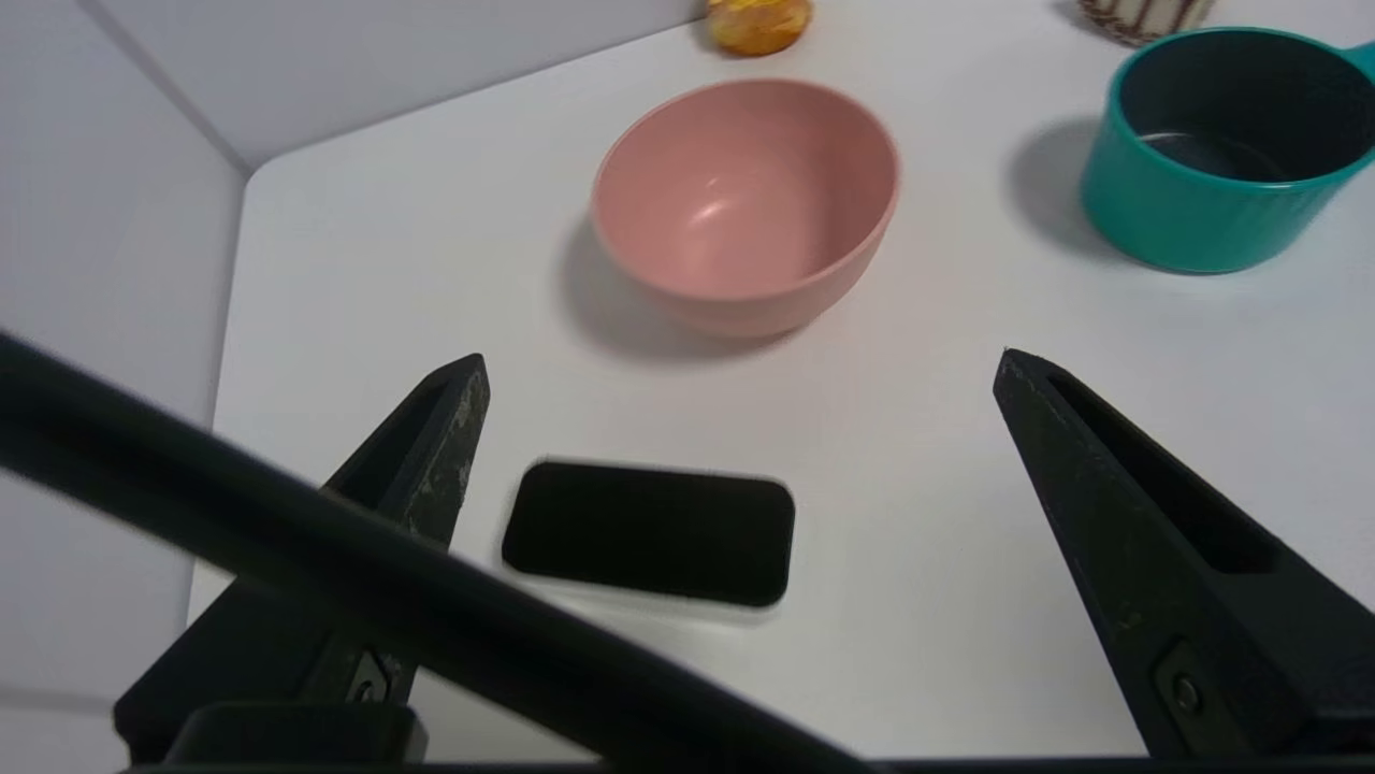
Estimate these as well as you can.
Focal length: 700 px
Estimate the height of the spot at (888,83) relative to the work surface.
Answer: 0.000 m
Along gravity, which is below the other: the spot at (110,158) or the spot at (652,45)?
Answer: the spot at (652,45)
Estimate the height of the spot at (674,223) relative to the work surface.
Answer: 0.025 m
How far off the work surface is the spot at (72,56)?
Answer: 0.130 m
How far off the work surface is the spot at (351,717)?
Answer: 0.248 m
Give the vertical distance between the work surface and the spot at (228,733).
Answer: 0.251 m
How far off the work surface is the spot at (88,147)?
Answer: 0.107 m
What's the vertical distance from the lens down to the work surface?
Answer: 0.307 m
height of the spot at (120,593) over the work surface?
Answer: 0.031 m
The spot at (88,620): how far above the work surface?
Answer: 0.043 m
